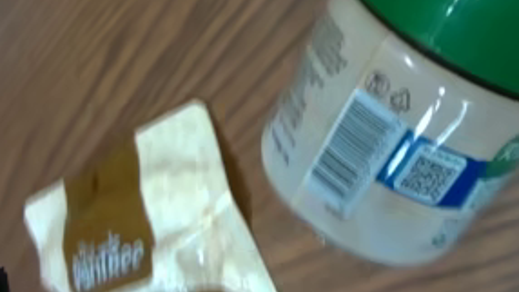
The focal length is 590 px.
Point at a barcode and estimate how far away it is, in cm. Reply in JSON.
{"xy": [367, 133], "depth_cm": 14.1}
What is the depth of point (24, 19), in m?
0.31
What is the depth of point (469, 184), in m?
0.14
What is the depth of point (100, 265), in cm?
27.3
